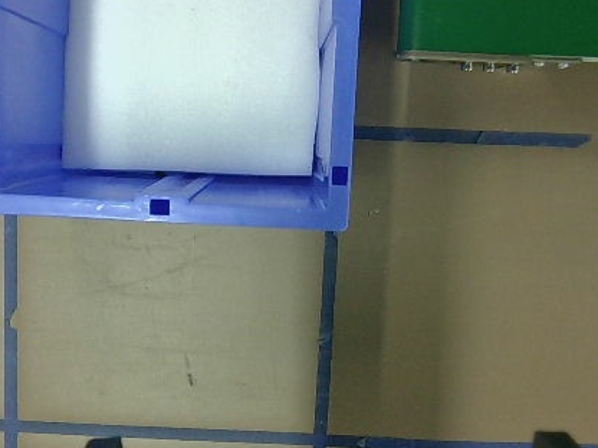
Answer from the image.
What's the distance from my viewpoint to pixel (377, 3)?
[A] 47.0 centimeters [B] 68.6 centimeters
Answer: A
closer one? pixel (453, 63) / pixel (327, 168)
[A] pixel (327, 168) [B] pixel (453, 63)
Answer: A
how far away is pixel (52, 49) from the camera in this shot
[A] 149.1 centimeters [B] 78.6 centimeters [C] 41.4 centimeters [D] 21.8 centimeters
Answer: C
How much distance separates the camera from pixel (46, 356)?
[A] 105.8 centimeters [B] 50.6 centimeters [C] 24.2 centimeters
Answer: B
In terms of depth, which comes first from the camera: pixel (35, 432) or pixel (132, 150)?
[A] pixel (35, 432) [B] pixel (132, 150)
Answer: B
